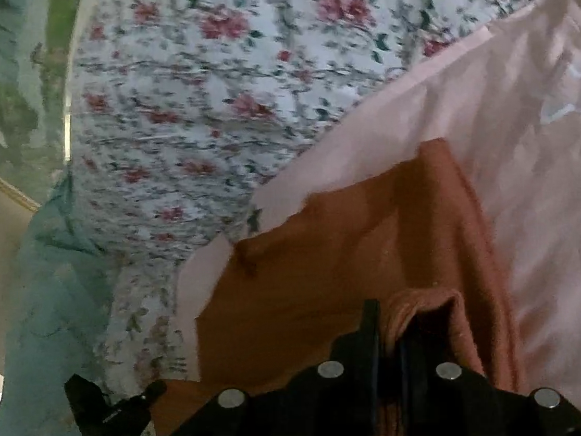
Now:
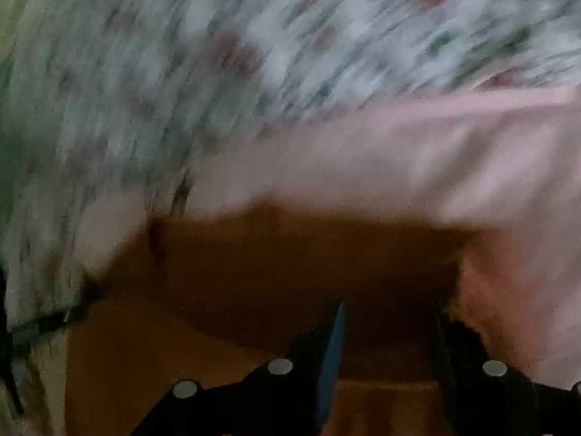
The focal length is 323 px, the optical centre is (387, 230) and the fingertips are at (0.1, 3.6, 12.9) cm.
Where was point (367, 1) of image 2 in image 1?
[320, 36]
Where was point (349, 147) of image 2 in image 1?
[356, 135]
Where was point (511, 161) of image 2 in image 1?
[457, 97]
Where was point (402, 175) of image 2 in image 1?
[393, 138]
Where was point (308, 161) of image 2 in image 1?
[333, 156]
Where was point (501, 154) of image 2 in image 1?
[449, 96]
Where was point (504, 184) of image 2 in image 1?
[456, 114]
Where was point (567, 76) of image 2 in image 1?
[482, 17]
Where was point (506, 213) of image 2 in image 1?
[461, 133]
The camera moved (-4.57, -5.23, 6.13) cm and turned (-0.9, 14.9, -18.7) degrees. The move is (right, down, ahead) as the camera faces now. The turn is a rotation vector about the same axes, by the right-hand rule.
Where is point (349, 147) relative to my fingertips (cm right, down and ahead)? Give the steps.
In image 1: (356, 135)
Lens distortion: small
With the camera's turn undone = (356, 135) rotated by (0.9, -14.9, 18.7) degrees = (304, 106)
Parallax in x = 304 - 349 = -45 px
Pixels from centre = 304 - 387 = -83 px
Depth = (focal length · move right - pixels from centre · move ahead) / parallax = (323 · (-4.57) - (-83) · 6.13) / (-45) = (-1476.11 - (-508.79)) / (-45) = -967.32 / (-45) = 21.5 cm
Right of the camera ≈ -2.6 cm
Down from the camera ≈ -5.7 cm
Offset = (right, down, depth) - fingertips = (-2.6, -5.7, 21.5) - (0.1, 3.6, 12.9) = (-2.7, -9.3, 8.6) cm
Would closing now pinch that exact spot? no
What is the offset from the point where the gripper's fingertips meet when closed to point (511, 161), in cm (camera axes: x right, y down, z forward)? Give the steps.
In image 1: (457, 97)
Lens distortion: significant, but it mostly cancels in the depth
With the camera's turn undone = (457, 97) rotated by (0.9, -14.9, 18.7) degrees = (412, 111)
Parallax in x = 412 - 511 = -99 px
Pixels from centre = 412 - 387 = 25 px
Depth = (focal length · move right - pixels from centre · move ahead) / parallax = (323 · (-4.57) - 25 · 6.13) / (-99) = (-1476.11 - 153.25) / (-99) = -1629.36 / (-99) = 16.5 cm
Right of the camera ≈ 6.8 cm
Down from the camera ≈ -3.8 cm
Offset = (right, down, depth) - fingertips = (6.8, -3.8, 16.5) - (0.1, 3.6, 12.9) = (6.7, -7.4, 3.6) cm
Would closing now pinch that exact spot? no
